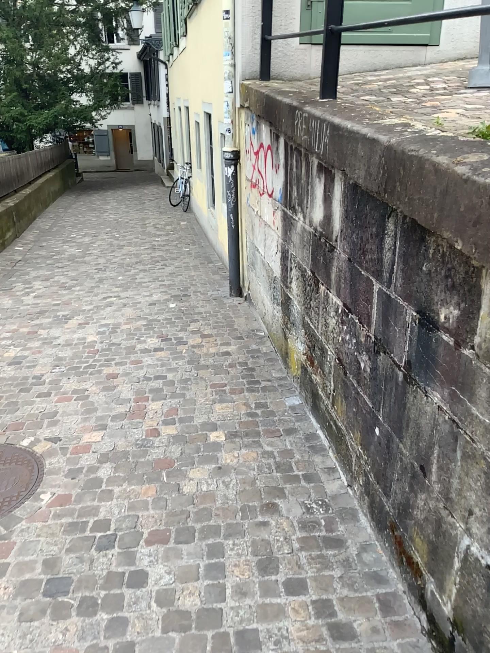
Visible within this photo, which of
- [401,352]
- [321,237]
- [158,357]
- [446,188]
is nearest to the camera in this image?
[446,188]

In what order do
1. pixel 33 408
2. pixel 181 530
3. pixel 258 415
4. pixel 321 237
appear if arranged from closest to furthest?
pixel 181 530
pixel 321 237
pixel 258 415
pixel 33 408

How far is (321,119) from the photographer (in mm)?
2207

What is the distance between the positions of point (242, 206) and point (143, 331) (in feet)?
4.46

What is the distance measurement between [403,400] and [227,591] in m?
0.90

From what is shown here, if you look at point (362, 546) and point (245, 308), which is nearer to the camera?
point (362, 546)

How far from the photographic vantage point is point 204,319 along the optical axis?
464cm

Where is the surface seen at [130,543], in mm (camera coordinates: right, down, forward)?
(-446, 879, 2131)

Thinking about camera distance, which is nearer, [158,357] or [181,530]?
[181,530]

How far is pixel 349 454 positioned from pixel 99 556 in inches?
42.9

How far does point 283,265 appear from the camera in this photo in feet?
11.2

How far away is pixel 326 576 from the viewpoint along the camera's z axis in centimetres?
193

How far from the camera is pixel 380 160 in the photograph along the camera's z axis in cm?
163

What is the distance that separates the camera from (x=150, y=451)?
276cm

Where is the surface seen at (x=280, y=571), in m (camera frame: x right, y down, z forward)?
(0.13, 0.91, 1.96)

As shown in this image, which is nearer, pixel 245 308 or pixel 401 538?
pixel 401 538

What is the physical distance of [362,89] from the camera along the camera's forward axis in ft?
11.0

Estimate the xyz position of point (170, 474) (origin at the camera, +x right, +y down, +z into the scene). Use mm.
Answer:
(-344, 732, 2562)

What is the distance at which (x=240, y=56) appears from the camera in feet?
14.6

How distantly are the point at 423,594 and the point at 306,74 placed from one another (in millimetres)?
3894

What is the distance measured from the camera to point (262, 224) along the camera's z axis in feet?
13.4

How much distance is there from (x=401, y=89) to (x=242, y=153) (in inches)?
59.6

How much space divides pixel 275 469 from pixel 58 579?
1.04 metres
